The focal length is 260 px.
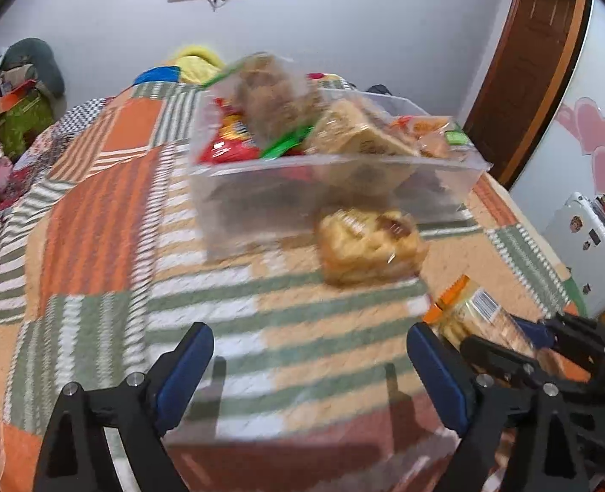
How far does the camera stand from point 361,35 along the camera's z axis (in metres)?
1.175

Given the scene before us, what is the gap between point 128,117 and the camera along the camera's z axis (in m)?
0.436

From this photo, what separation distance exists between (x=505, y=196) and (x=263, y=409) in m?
0.406

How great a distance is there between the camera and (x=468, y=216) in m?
0.247

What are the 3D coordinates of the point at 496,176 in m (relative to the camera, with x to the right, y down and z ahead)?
(1.448, -0.537, 1.514)

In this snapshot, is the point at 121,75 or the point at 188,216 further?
the point at 121,75

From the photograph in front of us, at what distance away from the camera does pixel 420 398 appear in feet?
0.400

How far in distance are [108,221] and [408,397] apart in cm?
28.1

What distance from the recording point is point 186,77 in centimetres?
58.1

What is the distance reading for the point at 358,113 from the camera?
0.151 m

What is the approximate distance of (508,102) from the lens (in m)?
1.255

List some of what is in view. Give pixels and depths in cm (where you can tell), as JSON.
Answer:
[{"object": "wooden door", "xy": [528, 72]}, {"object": "striped patchwork cloth", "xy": [98, 217], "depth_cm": 20.2}, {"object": "bin", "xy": [268, 200], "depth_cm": 16.4}, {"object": "pastry", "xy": [370, 247], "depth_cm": 16.4}, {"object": "white appliance", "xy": [592, 251]}]

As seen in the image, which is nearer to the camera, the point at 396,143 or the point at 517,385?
the point at 517,385

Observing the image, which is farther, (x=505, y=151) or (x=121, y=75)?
(x=505, y=151)

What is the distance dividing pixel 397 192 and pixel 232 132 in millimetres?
132

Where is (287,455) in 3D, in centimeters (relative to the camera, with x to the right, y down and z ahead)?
(-0.9, 10.4, 9.9)

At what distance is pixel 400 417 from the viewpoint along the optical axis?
115mm

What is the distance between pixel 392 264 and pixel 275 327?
87 mm
